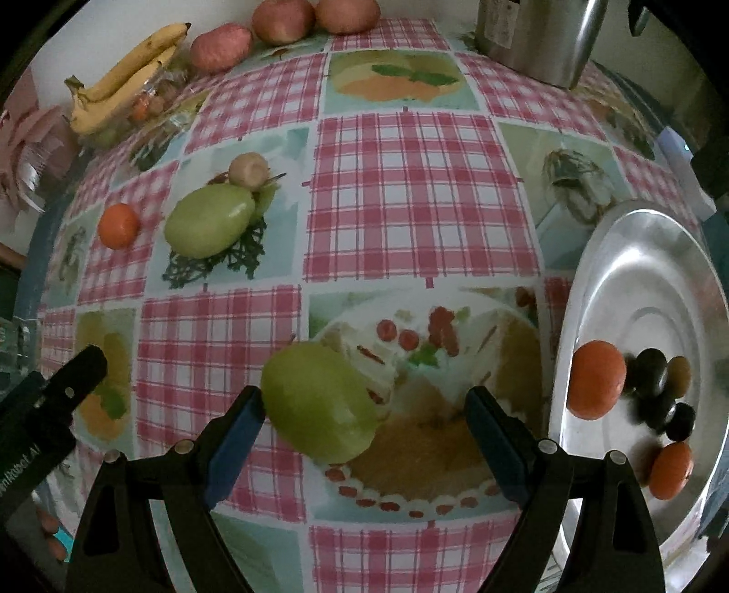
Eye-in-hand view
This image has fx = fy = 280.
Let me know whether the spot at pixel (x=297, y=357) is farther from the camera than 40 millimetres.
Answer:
Yes.
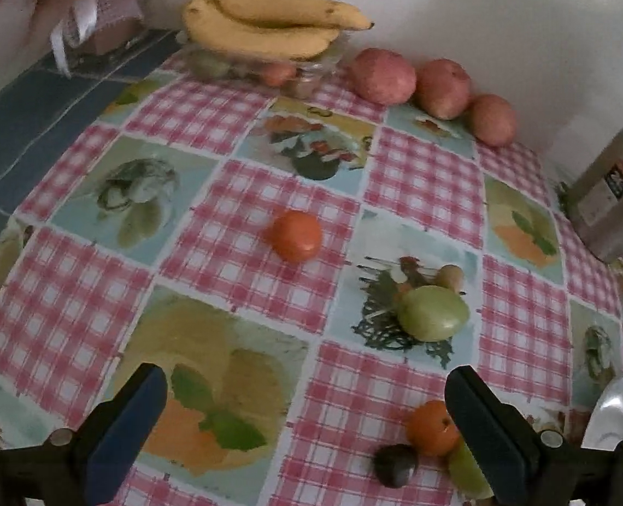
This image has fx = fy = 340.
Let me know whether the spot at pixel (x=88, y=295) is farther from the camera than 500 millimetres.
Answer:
No.
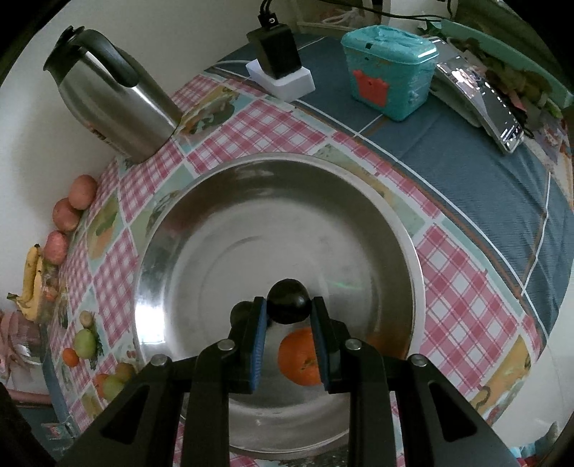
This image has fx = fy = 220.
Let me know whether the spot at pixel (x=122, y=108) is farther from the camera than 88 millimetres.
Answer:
Yes.
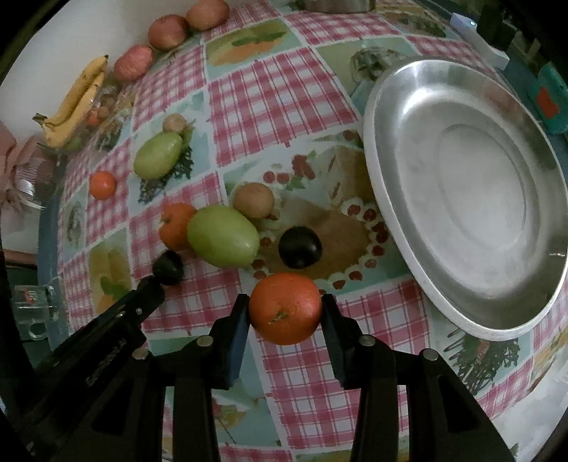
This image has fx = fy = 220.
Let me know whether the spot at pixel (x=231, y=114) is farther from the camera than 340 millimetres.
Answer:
No.
